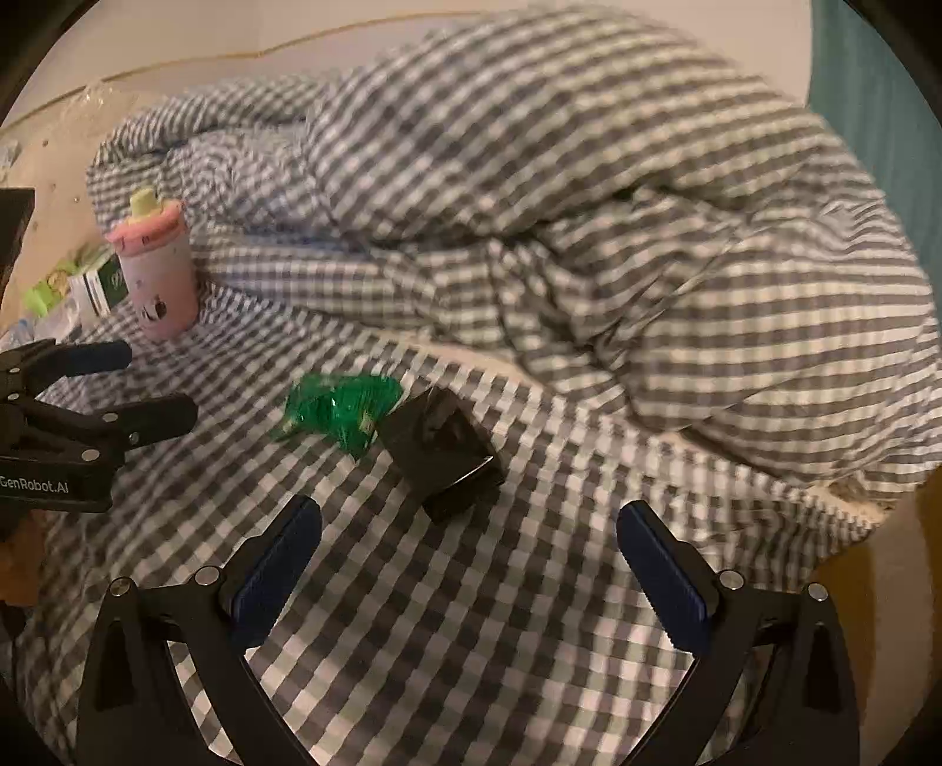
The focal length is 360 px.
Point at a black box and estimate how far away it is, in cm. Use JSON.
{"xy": [449, 464], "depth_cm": 17.8}
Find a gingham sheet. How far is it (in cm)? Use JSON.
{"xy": [574, 195], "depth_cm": 20.0}
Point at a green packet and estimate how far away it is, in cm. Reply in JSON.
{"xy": [345, 408], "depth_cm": 20.2}
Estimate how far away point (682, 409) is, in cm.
21.1
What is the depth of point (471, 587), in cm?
16.0
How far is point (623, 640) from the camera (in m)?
0.137
